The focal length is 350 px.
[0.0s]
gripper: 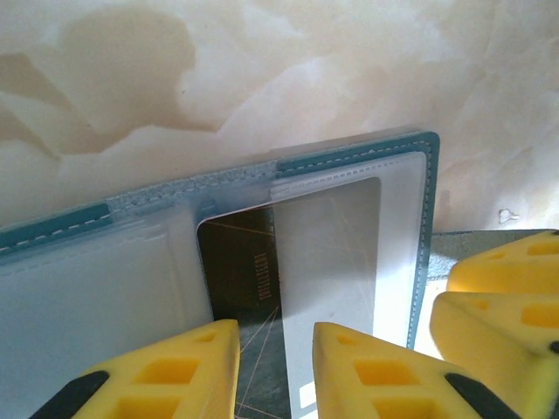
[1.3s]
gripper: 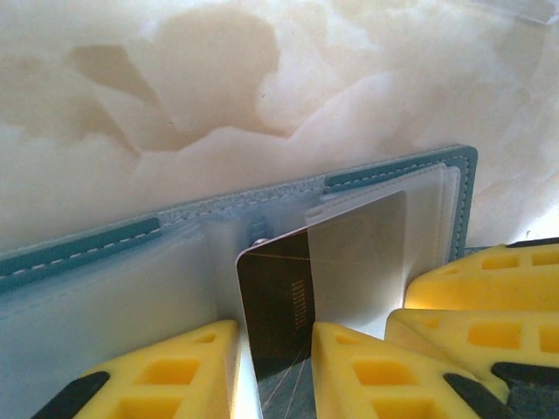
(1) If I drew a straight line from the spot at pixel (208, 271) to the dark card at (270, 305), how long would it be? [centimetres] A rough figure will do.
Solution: 2
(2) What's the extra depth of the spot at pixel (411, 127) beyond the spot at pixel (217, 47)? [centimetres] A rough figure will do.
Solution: 3
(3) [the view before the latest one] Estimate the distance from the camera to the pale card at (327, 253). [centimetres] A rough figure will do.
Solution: 11
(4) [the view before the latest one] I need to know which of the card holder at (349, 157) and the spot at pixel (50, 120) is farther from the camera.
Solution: card holder at (349, 157)
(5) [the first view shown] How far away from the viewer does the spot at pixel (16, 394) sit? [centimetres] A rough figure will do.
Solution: 8
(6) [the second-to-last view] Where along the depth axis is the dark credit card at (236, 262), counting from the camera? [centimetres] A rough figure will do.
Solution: 9
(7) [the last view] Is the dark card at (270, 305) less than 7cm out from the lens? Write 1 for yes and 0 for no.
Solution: 0
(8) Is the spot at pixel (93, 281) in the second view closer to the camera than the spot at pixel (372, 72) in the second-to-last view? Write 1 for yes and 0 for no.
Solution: 1
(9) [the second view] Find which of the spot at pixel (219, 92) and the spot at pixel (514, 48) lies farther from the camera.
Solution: spot at pixel (514, 48)
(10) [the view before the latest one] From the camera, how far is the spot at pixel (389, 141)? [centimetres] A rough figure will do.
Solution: 11
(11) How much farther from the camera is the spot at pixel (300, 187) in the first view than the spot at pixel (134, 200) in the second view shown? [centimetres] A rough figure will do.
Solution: 2
